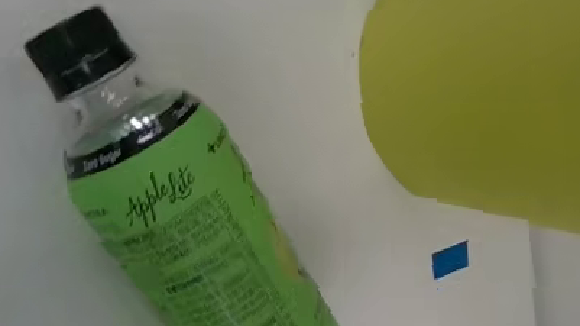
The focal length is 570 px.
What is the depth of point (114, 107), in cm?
19.8
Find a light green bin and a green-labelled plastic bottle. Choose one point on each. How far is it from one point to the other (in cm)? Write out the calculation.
Light green bin: at (554, 96), depth ≈ 22.5 cm
Green-labelled plastic bottle: at (213, 283), depth ≈ 20.8 cm
Offset across the image ≈ 15.0 cm
Depth offset = 22.5 − 20.8 = 1.7 cm
Total distance = √(offset across the image² + depth offset²) = √(15.0² + 1.7²) = 15.1 cm
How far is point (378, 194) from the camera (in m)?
0.344
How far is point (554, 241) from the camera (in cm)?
44.7
